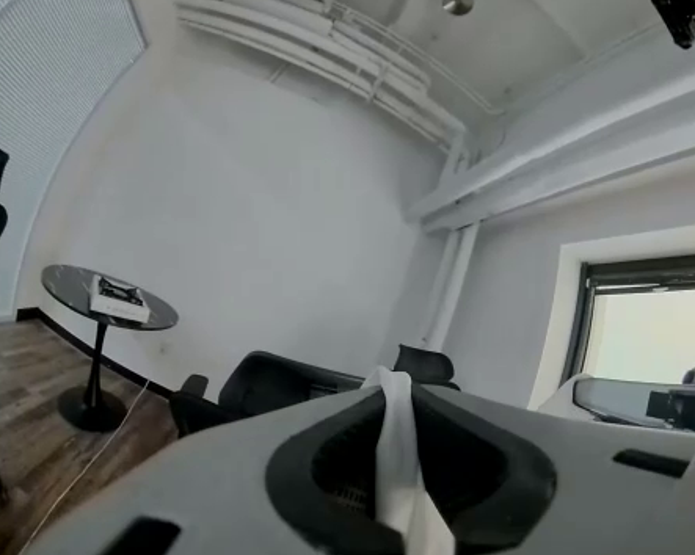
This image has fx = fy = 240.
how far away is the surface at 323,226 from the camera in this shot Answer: Around 6.1 feet.
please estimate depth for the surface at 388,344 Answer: It's roughly 6.3 feet from the lens.
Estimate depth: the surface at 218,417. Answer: About 1.2 feet from the camera.
